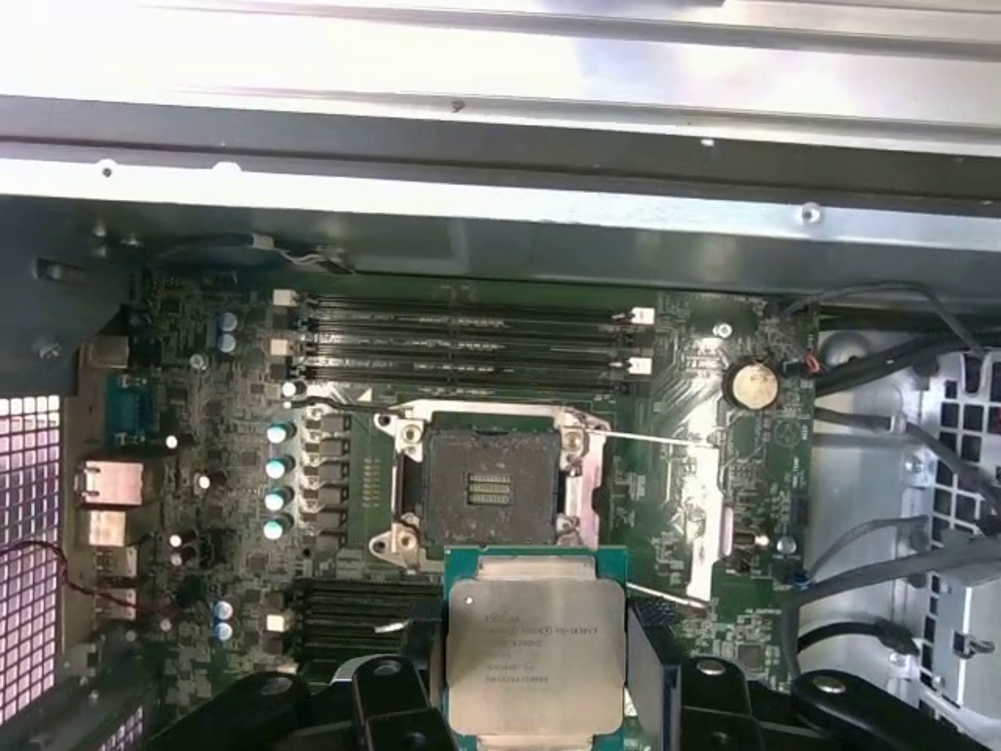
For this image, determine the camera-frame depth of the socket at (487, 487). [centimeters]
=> Approximately 27 cm.
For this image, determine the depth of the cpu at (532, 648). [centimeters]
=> Approximately 14 cm.
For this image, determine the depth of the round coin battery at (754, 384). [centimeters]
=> Approximately 27 cm.
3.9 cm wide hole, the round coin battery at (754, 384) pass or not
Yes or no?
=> yes
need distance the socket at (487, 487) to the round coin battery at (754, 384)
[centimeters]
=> That's roughly 13 cm.
